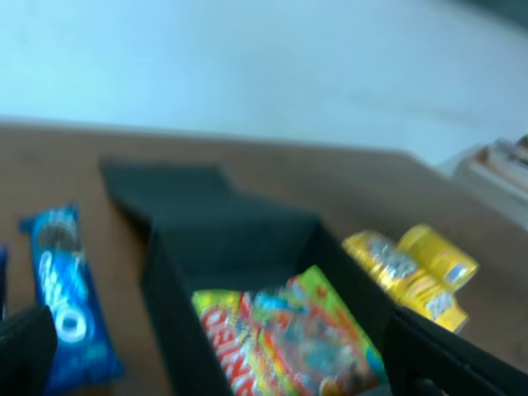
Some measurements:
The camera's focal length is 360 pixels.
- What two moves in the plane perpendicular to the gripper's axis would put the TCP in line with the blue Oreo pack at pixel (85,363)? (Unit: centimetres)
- 8.9 centimetres left, 13.7 centimetres down.
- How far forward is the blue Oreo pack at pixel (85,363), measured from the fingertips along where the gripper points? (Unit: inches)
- Approx. 3.9 inches.
